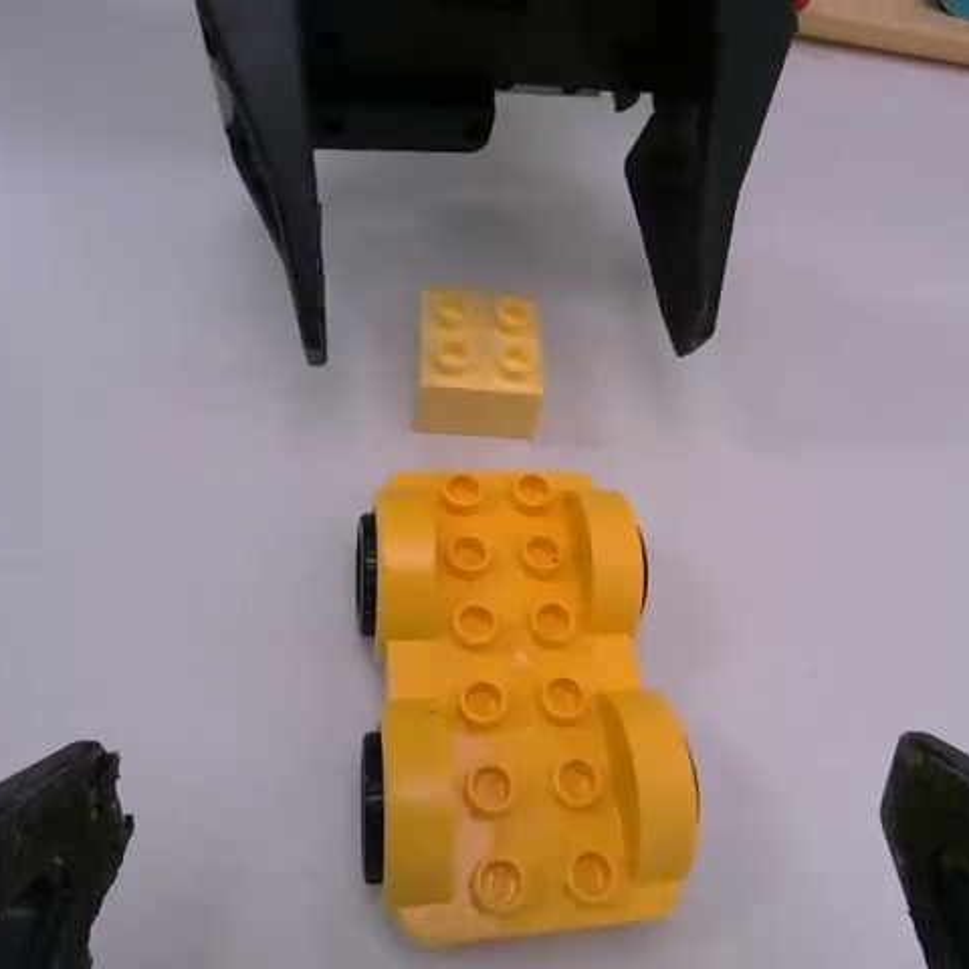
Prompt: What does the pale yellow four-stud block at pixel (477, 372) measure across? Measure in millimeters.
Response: 31 millimeters wide.

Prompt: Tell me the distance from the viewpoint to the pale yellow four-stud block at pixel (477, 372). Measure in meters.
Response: It's roughly 0.204 meters from the lens.

